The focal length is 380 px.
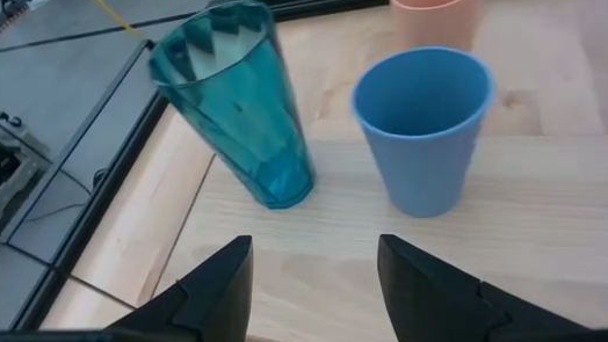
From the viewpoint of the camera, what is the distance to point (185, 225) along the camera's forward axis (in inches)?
14.16

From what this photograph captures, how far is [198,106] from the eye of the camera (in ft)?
0.755

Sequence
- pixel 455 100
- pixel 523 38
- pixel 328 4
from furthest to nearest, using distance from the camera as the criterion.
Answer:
1. pixel 328 4
2. pixel 523 38
3. pixel 455 100

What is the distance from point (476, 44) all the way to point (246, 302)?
1.565 feet

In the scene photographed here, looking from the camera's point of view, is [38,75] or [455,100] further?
[38,75]

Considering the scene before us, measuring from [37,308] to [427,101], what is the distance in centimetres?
43.9

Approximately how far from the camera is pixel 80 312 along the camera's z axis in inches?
15.01

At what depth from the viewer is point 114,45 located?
9.431 ft

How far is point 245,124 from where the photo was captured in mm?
251

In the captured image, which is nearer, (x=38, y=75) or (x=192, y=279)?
(x=192, y=279)

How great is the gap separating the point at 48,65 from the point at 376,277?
362.9 centimetres

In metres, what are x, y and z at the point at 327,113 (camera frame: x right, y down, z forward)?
(0.028, -0.071, 0.470)

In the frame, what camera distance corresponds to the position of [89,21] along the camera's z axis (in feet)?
11.060

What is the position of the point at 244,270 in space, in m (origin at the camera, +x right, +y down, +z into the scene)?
(-0.014, 0.023, 0.086)

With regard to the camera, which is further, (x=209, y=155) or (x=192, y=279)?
(x=209, y=155)

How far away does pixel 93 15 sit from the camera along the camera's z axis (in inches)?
134.87

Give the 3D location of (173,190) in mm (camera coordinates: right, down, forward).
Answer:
(-163, 25, 460)

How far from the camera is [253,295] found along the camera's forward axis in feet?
0.960

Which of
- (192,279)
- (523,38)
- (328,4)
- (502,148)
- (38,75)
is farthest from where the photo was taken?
(38,75)

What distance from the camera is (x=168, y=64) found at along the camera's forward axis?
263 mm

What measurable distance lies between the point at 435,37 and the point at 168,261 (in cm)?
31.4

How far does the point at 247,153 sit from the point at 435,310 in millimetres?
215

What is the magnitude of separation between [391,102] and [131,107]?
7.440ft
